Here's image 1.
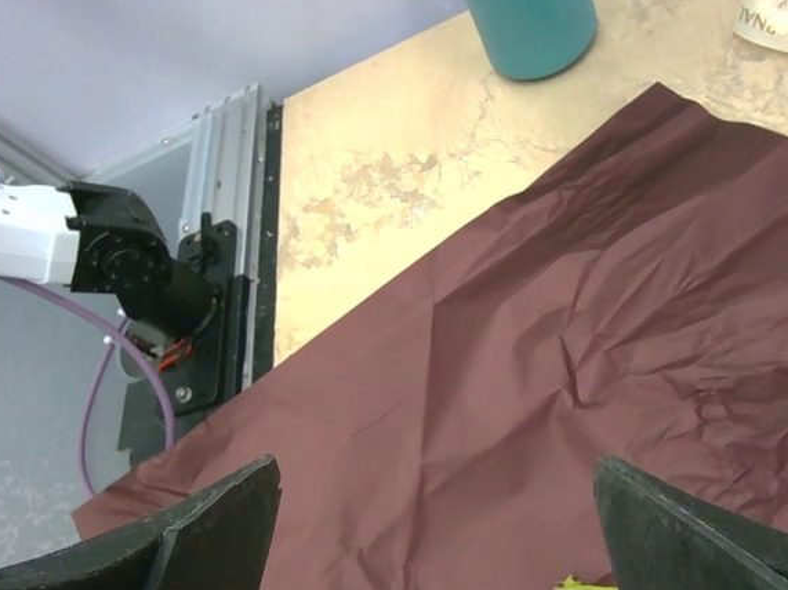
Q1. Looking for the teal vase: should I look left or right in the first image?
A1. right

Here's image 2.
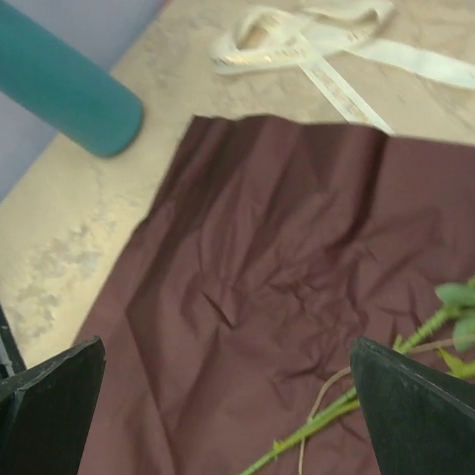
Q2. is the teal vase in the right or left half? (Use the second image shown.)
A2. left

